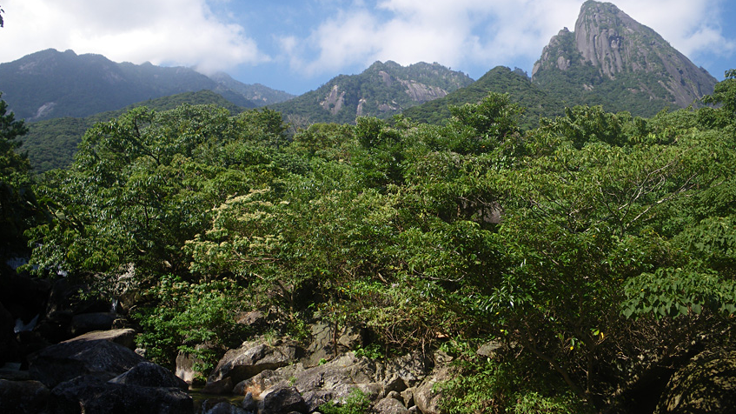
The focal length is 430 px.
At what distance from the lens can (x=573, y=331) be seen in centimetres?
760

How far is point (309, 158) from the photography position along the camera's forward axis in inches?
1119

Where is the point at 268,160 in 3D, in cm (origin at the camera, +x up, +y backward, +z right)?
(218, -2033, -467)

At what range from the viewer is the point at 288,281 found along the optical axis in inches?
519

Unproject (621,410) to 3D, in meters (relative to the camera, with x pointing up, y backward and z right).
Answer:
(-3.94, -8.39, 4.91)

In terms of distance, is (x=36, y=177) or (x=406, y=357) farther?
(x=36, y=177)

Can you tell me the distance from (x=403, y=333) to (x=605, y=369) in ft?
15.2

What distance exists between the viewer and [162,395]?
7832 millimetres

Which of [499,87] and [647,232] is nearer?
[647,232]

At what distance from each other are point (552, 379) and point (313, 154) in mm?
25164

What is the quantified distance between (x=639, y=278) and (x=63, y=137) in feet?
222

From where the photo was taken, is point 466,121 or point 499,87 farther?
point 499,87

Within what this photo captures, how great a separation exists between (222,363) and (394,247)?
7201mm

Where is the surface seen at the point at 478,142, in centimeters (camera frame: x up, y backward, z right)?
(275, -1845, 468)

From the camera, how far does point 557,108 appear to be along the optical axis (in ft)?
213

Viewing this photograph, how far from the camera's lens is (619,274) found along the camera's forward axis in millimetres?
6608

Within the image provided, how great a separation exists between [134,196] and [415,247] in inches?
457

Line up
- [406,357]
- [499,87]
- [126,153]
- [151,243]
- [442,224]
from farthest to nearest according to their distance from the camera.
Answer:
[499,87] > [126,153] > [151,243] > [406,357] > [442,224]

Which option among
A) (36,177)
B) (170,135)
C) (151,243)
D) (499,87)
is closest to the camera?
(151,243)

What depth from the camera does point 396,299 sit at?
9.16m

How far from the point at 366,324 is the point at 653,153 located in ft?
25.5

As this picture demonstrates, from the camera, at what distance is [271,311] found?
47.4 feet

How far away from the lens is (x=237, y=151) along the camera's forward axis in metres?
20.4
